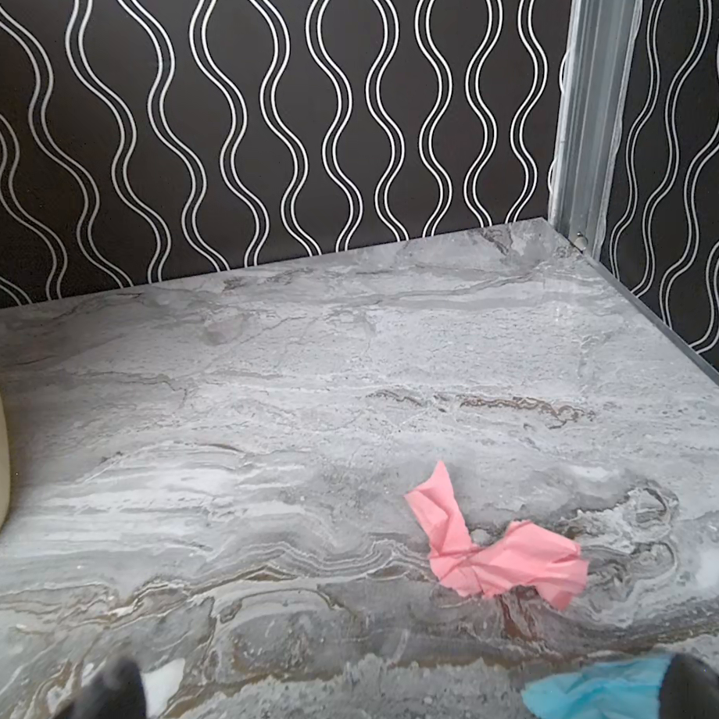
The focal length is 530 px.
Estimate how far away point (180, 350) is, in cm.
34.5
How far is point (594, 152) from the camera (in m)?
0.457
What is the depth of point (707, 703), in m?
0.082
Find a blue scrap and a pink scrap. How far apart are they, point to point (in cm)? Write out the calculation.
Blue scrap: pixel (602, 698), depth ~ 16.1 cm
Pink scrap: pixel (495, 559), depth ~ 20.1 cm
Difference in the image plane ~ 3.9 cm
Depth difference = 20.1 - 16.1 = 4.0 cm
Straight-line distance = sqrt(difference in the image plane**2 + depth difference**2) = sqrt(3.9**2 + 4.0**2) = 5.6 cm
